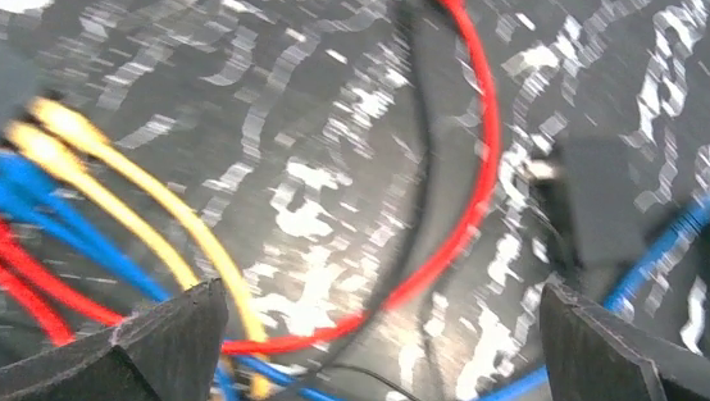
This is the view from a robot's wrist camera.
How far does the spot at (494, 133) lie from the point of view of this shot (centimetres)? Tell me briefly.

The camera is separated from the spot at (494, 133) by 33.0 centimetres.

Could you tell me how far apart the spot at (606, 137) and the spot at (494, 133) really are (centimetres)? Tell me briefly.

distance from the spot at (606, 137) to the spot at (494, 133) is roughly 6.6 centimetres

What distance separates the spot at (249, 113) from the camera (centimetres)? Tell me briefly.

From where the picture was taken, the spot at (249, 113) is about 32.2 centimetres away.

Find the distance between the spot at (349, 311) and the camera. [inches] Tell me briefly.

The spot at (349, 311) sits 11.9 inches from the camera.

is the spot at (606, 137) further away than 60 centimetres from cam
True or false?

False

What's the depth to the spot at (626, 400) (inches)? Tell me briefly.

From where the picture was taken, the spot at (626, 400) is about 3.4 inches away.

